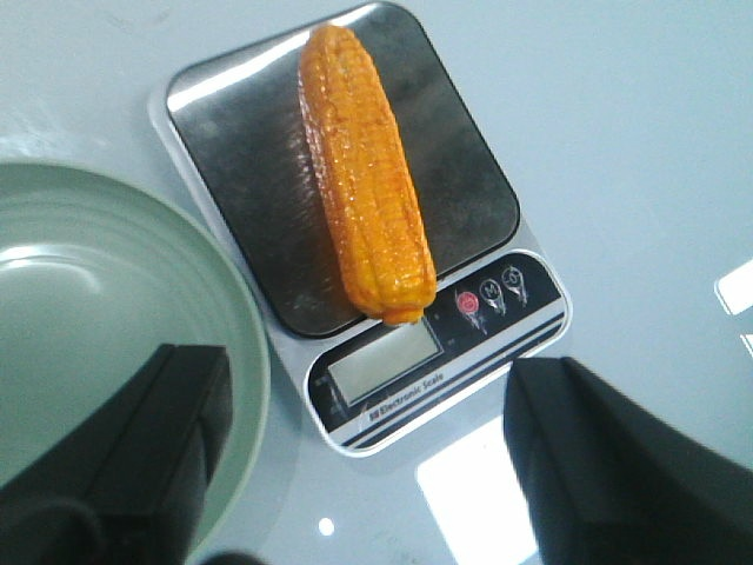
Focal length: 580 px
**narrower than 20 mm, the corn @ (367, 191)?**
No

